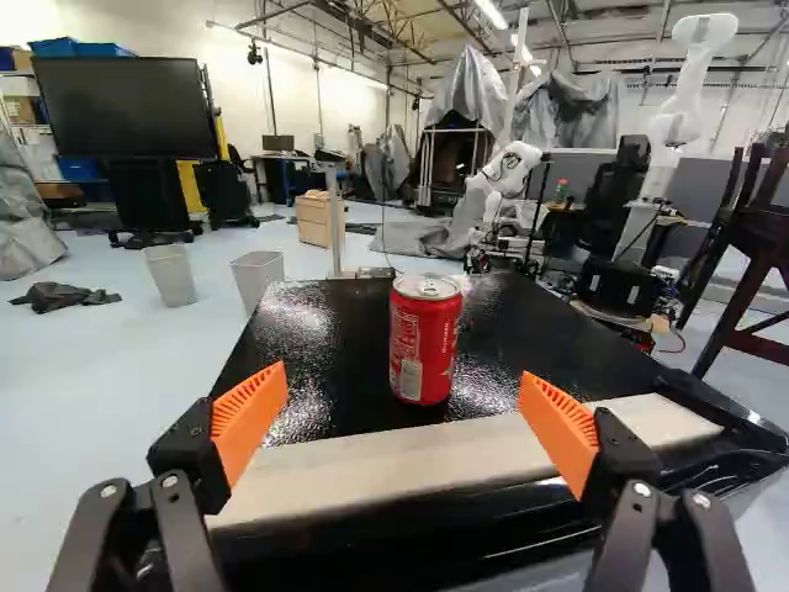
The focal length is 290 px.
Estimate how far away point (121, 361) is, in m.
1.52
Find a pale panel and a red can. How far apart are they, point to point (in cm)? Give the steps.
Pale panel: pixel (409, 378), depth ≈ 24.7 cm
Red can: pixel (425, 344), depth ≈ 22.8 cm
Difference in the image plane ≈ 3.3 cm
Depth difference = 24.7 - 22.8 = 1.9 cm
Distance = √(difference in the image plane² + depth difference²) = √(3.3² + 1.9²) = 3.8 cm
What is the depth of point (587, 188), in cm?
283.2
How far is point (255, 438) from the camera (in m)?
0.14
